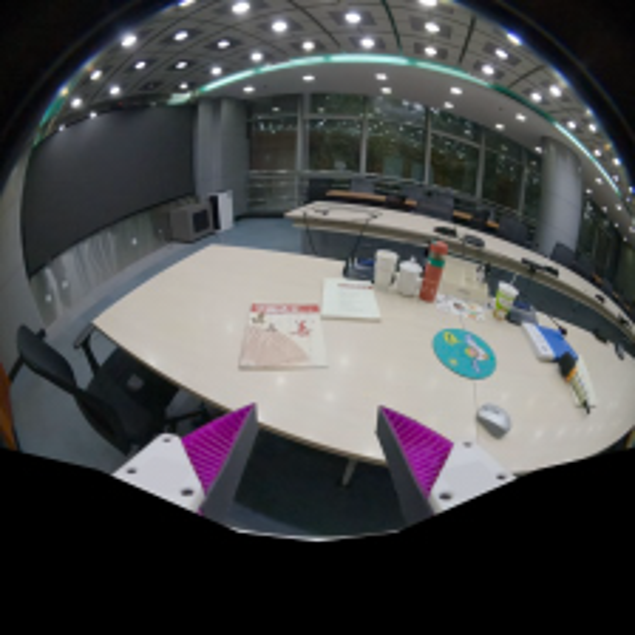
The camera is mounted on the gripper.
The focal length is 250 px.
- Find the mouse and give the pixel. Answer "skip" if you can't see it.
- (x=494, y=420)
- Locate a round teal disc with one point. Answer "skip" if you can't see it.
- (x=463, y=352)
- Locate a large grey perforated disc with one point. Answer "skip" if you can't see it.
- skip
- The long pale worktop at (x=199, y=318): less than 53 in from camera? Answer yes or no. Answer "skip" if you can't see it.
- yes
